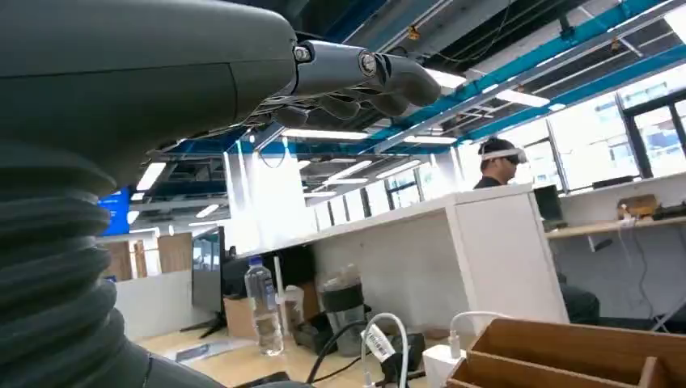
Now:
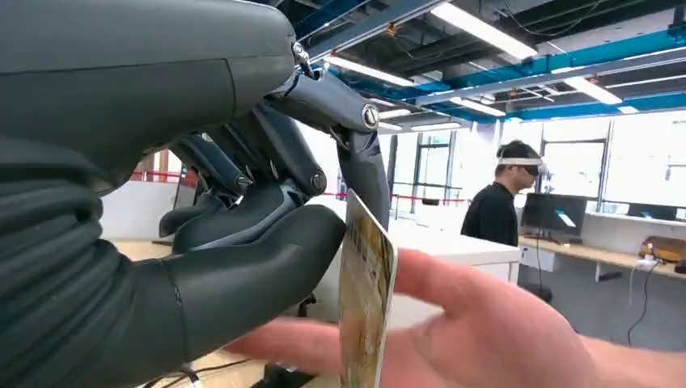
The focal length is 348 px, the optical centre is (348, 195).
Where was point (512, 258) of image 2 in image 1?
[527, 191]
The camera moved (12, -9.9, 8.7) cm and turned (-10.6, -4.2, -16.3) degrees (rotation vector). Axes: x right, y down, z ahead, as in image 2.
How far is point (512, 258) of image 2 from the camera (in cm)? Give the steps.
Match in image 1: (527, 191)
Lens distortion: small
Without the rotation = (527, 191) rotated by (10.6, 4.2, 16.3) degrees = (564, 182)
Shift in y = 182 - 258 = -76 px
Pixels from centre = 182 - 195 = -13 px
Depth = (focal length * move down - pixels from centre * move ahead) / shift = (348 * (-9.9) - (-13) * 8.7) / (-76) = (-3445.2 - (-113.1)) / (-76) = -3332.1 / (-76) = 43.8 cm
